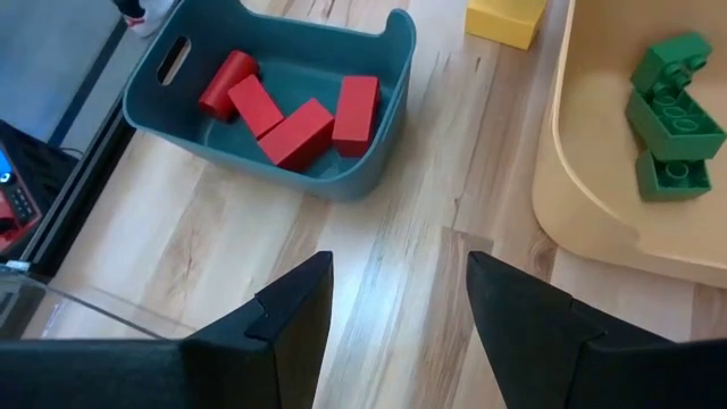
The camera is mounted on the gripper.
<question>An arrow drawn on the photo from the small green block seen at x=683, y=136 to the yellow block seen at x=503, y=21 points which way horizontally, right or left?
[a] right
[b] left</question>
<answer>[b] left</answer>
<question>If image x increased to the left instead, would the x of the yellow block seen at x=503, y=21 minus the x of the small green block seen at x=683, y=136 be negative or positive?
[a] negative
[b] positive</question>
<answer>[b] positive</answer>
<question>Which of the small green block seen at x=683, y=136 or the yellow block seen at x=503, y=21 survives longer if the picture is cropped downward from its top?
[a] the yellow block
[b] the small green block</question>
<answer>[b] the small green block</answer>
